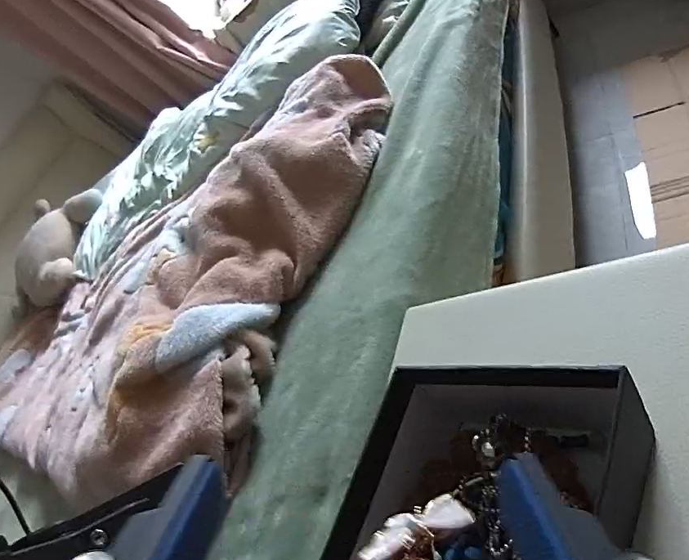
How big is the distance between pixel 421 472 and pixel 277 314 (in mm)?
230

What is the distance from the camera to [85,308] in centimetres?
106.6

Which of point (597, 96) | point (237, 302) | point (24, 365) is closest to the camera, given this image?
point (237, 302)

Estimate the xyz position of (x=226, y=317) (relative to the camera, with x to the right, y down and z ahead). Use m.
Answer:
(-0.094, 0.029, 0.396)

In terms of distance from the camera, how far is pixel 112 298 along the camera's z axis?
61.0cm

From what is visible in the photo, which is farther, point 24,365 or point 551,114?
point 24,365

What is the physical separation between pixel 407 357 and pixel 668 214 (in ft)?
2.23

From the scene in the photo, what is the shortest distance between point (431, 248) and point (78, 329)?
91.1 cm

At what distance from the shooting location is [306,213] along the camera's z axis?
0.45 metres

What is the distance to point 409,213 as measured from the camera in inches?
16.14

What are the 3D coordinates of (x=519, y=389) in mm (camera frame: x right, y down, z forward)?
(66, 41, 179)

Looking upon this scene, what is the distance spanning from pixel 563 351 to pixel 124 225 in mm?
1157

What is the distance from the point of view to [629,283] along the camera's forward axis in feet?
0.73

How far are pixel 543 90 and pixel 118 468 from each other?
2.888 ft

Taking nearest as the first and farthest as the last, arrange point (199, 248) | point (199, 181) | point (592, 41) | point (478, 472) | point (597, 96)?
point (478, 472), point (199, 248), point (199, 181), point (597, 96), point (592, 41)

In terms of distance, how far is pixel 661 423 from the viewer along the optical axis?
0.560 feet

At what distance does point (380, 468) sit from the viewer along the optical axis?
7.87 inches

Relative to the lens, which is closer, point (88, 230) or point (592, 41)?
point (592, 41)

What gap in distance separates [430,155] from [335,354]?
214mm

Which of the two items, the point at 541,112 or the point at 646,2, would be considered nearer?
the point at 541,112

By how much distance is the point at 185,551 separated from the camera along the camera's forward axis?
3.20 inches

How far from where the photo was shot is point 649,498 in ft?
0.51

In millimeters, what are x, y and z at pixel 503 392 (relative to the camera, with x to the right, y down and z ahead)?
(62, 43, 185)
